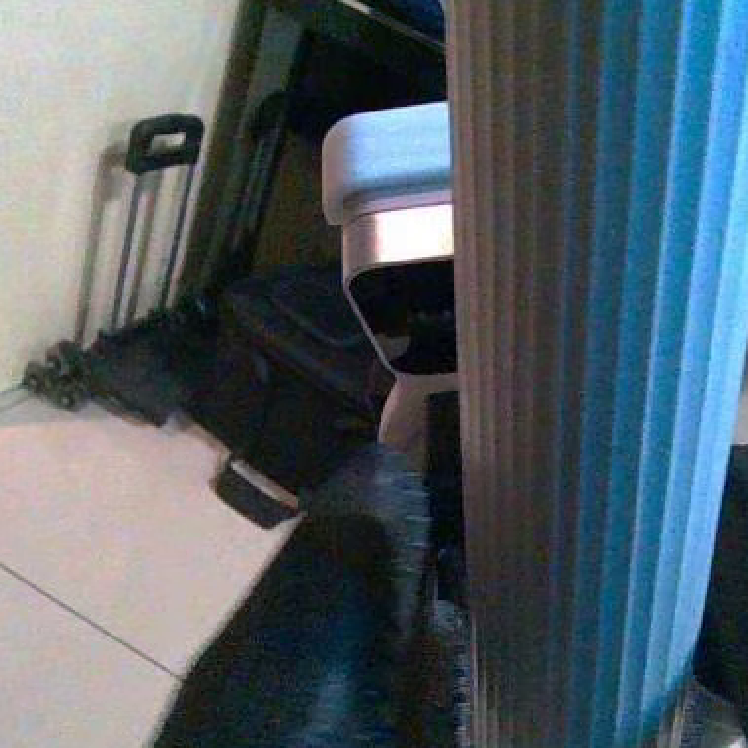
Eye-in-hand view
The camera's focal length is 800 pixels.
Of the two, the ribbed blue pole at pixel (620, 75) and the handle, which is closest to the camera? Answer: ribbed blue pole
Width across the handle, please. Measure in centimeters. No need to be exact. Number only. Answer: 6
